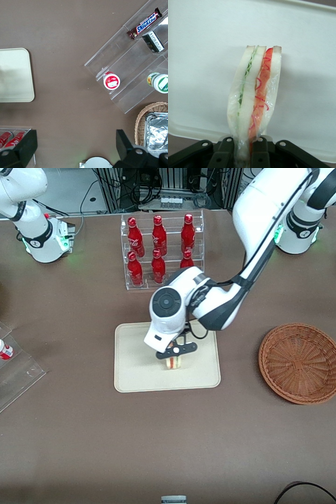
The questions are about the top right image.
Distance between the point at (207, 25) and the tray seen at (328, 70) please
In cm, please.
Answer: 20.8 centimeters.
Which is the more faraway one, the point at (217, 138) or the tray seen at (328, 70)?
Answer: The point at (217, 138).
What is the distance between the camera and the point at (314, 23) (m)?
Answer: 0.201 meters.
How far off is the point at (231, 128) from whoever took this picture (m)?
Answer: 0.123 meters.
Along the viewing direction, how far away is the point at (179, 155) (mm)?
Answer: 99 millimeters.
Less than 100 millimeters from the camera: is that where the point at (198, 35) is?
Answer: Nope.
